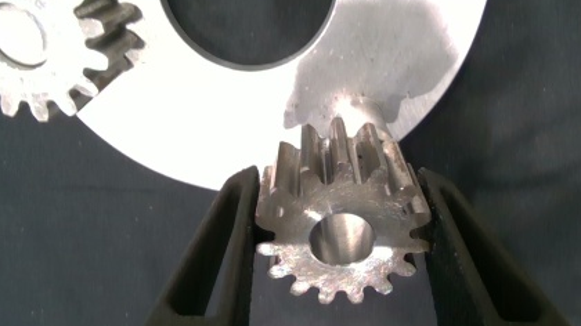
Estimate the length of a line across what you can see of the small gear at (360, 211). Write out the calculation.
Physical size: about 3.9 cm
Edges: (257, 211), (429, 211)
Apparent size = 429 - 257 = 172 px
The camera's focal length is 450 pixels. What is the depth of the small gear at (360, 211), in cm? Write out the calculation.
Depth = focal length * physical size / apparent size = 450 * 3.9 / 172 = 10.2 cm
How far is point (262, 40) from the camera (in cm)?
14.0
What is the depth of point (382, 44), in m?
0.138
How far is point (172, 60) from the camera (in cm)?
13.8
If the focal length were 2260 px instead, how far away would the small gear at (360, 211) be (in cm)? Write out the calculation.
Depth = focal length * physical size / apparent size = 2260 * 3.9 / 172 = 51.2 cm
